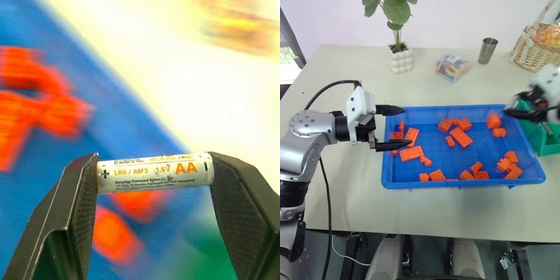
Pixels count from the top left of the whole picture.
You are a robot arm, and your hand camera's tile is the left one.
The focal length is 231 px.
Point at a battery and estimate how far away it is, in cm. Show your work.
Pixel: (155, 172)
Opposite edges: (98, 177), (213, 168)
Span in pixels = sqrt((213 - 98)^2 + (177 - 168)^2) = 115 px
True span: about 4.6 cm
Depth = focal length * true span / span in pixels = 231 * 4.6 / 115 = 9.2 cm
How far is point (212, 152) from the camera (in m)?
0.095
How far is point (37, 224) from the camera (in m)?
0.061
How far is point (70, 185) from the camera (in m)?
0.072
